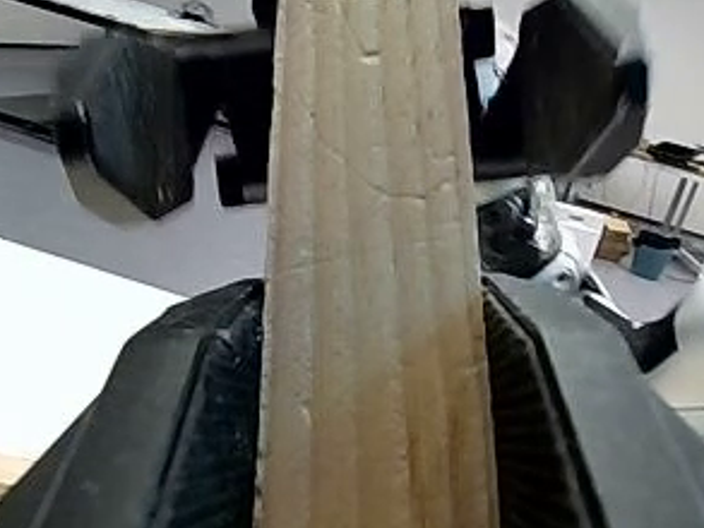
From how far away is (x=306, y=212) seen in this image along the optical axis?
0.09 meters

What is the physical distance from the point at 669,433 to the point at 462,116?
0.172 feet

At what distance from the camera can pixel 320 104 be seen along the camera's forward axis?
0.10 meters

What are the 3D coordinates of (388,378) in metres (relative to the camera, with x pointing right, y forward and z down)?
(0.004, 0.085, 0.013)

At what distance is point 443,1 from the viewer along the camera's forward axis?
10.8 cm

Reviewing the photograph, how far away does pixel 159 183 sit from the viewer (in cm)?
14.5

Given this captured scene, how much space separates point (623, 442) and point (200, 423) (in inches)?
1.47

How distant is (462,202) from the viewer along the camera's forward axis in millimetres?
95

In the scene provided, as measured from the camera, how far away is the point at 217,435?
71mm

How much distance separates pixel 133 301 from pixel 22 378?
0.16 meters

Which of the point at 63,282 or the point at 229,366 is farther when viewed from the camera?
the point at 63,282

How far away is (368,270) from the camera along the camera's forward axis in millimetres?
90

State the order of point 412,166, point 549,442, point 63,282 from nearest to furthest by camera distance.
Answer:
1. point 549,442
2. point 412,166
3. point 63,282

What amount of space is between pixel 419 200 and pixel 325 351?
2.4 cm

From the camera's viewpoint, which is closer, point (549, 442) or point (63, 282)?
point (549, 442)

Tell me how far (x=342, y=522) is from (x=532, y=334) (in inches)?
1.12

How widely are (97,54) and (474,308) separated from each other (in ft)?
0.29

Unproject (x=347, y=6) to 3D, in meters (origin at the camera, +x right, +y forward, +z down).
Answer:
(-0.001, 0.107, -0.038)

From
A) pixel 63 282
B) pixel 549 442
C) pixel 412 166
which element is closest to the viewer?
pixel 549 442

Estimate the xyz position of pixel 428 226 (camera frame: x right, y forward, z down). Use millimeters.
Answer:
(10, 93, -5)

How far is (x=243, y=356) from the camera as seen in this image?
83 millimetres

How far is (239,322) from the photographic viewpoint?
0.272 feet
